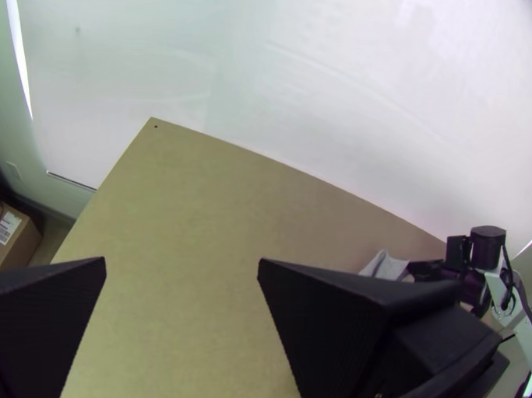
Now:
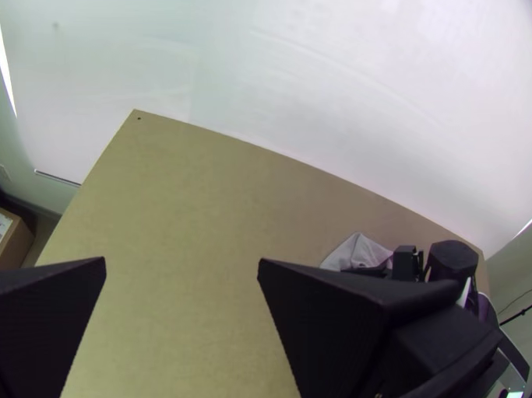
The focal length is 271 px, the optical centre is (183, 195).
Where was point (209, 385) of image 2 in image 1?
[215, 389]
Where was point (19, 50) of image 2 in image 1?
[38, 52]
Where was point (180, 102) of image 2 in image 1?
[196, 112]
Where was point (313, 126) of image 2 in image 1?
[325, 141]
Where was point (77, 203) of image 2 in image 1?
[92, 208]
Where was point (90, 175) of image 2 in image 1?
[106, 181]
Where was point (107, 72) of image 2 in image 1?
[126, 79]
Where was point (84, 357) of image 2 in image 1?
[94, 357]
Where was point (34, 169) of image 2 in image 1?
[47, 170]
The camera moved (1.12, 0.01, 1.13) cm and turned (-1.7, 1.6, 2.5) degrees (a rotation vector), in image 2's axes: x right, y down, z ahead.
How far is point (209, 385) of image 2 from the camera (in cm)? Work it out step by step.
Same point in image 1: (215, 389)
Lens distortion: too large to triangulate
Depth ≈ 27.6 cm
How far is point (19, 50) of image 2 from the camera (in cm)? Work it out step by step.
Same point in image 1: (38, 52)
Lens distortion: too large to triangulate
Depth ≈ 49.8 cm
